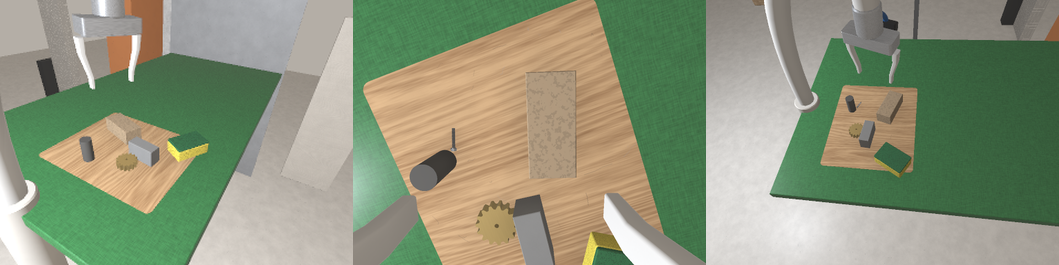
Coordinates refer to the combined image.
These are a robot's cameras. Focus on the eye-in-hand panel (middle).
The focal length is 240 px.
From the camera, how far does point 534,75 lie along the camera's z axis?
0.784 feet

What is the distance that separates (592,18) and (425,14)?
18.9 cm

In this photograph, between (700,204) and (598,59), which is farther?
(700,204)

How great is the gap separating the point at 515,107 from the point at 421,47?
128mm

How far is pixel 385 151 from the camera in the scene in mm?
300

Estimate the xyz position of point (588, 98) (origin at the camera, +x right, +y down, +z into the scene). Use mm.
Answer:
(69, -40, 283)

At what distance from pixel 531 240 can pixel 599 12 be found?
0.860ft

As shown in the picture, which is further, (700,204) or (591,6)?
(700,204)

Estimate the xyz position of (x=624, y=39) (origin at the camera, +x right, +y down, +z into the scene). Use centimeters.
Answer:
(10.6, -10.5, 27.2)

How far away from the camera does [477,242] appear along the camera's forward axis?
0.32 m

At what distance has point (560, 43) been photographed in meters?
0.27

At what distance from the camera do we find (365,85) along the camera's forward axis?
0.29 meters

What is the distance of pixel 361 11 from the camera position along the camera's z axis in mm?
274

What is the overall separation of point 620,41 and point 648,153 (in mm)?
137

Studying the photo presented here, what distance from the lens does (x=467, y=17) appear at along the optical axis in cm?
27.2

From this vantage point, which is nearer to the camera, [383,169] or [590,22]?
[590,22]

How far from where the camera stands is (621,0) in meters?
0.27
